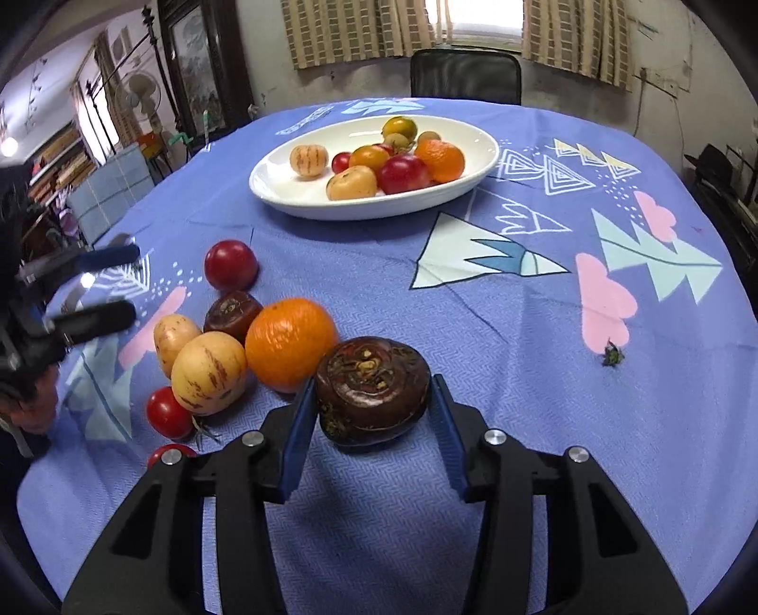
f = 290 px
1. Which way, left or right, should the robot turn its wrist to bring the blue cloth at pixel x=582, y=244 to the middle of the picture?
right
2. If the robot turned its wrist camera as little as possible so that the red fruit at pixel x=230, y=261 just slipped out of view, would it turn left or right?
right
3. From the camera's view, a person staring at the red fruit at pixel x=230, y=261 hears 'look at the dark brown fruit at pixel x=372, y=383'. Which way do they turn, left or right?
right
